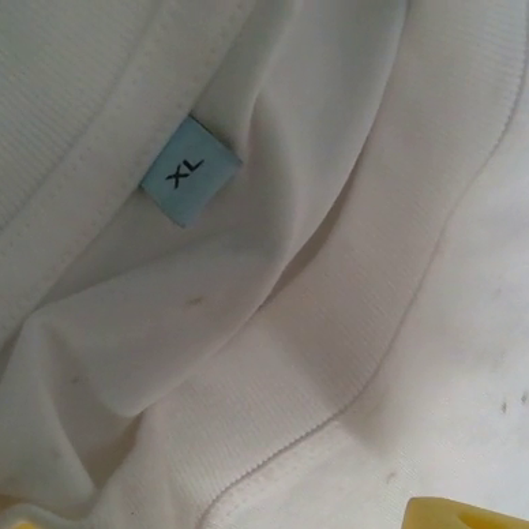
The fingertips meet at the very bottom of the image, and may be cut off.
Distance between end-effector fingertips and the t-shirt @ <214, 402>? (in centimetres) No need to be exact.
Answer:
Approx. 2 cm
